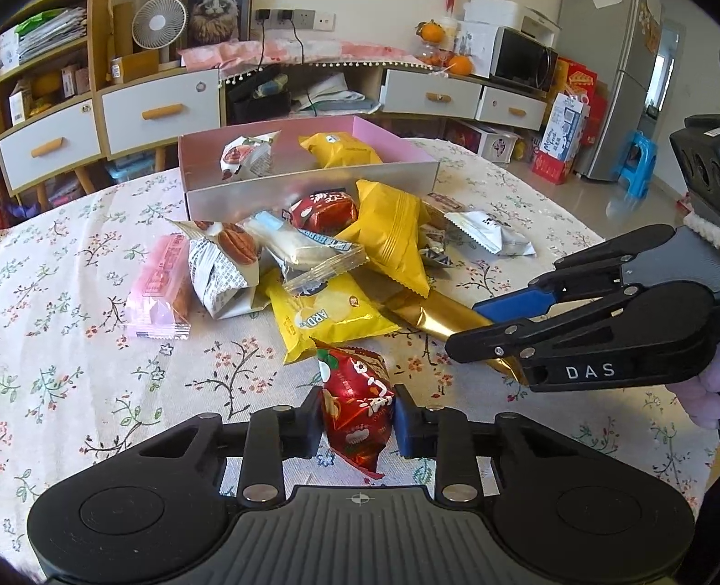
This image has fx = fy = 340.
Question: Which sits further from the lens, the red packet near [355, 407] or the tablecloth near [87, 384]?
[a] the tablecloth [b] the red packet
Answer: [a]

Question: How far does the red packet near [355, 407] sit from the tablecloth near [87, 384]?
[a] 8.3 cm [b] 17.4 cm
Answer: [b]

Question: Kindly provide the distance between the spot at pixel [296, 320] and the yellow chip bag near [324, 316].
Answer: 1.6 cm

